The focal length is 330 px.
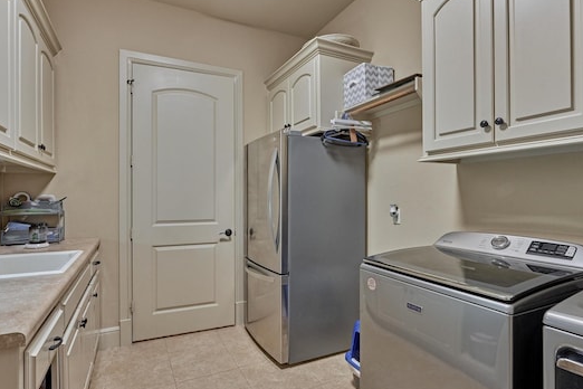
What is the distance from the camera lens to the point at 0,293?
1.11 meters

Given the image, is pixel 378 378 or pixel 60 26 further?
pixel 60 26

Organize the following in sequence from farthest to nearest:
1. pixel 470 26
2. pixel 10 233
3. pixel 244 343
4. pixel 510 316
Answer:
pixel 244 343, pixel 10 233, pixel 470 26, pixel 510 316

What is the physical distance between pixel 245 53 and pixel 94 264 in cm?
227

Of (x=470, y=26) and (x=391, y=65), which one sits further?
(x=391, y=65)

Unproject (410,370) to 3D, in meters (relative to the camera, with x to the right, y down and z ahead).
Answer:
(0.47, 0.70, 1.33)

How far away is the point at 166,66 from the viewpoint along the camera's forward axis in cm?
287

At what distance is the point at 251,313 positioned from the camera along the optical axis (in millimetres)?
2833

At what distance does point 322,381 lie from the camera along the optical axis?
2207 mm

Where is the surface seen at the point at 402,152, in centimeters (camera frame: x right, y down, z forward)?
(76, -29, 231)

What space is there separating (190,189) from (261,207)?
0.73 m

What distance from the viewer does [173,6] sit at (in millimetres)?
2908

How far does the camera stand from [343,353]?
2.56m

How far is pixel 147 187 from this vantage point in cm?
279

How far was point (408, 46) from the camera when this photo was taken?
229cm

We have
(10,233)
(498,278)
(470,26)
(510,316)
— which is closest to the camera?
(510,316)

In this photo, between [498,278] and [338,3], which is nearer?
[498,278]

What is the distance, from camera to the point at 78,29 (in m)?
2.59

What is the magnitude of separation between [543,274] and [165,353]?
250 centimetres

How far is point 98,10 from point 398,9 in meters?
2.33

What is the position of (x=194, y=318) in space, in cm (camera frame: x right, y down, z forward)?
(-87, 111, 295)

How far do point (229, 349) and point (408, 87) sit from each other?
2299mm

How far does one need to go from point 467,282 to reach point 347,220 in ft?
4.57
